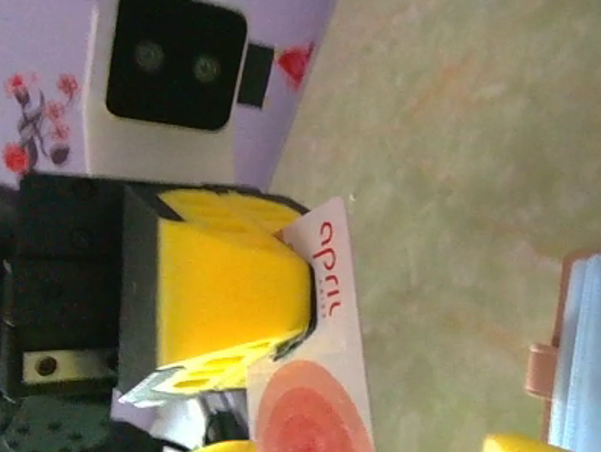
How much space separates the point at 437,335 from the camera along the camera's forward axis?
32.4 centimetres

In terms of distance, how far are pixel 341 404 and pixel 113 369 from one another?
0.096m

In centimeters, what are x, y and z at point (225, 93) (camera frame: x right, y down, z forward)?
(-2.4, -4.4, 20.0)

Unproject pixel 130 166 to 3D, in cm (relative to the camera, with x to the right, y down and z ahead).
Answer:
(-5.4, -1.9, 19.5)

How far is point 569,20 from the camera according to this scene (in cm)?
29.6

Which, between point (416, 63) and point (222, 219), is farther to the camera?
point (416, 63)

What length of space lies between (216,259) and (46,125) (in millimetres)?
581

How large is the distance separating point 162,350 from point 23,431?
0.179 metres

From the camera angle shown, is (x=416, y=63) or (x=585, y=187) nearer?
(x=585, y=187)

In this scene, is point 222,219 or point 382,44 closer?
point 222,219

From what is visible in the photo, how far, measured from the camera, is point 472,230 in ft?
1.053

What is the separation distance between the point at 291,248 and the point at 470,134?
0.783 ft

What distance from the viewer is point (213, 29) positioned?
19.1cm

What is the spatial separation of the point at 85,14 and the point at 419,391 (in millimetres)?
522

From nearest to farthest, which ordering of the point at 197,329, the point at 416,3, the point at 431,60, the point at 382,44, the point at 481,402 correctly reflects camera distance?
the point at 197,329 < the point at 481,402 < the point at 431,60 < the point at 416,3 < the point at 382,44

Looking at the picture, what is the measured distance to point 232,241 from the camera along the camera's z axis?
0.438 feet

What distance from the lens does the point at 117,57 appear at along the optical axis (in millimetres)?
181

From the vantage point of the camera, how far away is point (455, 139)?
1.175 feet

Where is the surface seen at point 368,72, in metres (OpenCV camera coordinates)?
(0.057, -0.128, 0.492)

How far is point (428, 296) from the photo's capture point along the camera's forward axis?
1.119 feet

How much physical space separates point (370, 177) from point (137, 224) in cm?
30.1

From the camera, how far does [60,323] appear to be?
0.178 meters

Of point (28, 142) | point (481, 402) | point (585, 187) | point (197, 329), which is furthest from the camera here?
point (28, 142)
